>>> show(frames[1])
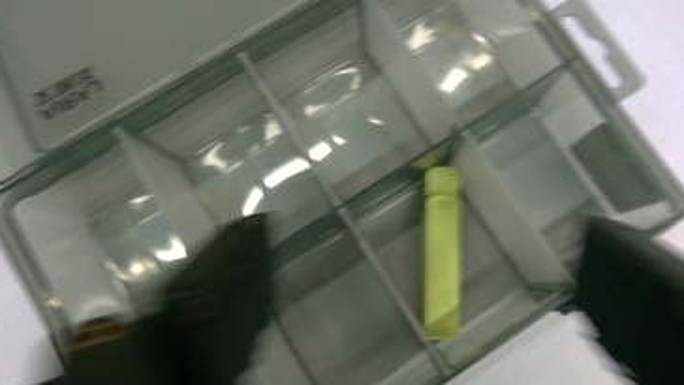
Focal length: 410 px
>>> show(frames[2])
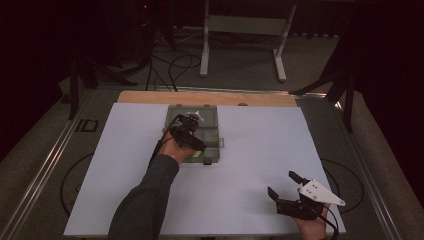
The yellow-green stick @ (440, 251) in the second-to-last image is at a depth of 6.2 inches.
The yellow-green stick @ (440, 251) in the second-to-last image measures 0.6 inches across.
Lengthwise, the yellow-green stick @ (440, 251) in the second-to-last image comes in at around 2.7 inches.
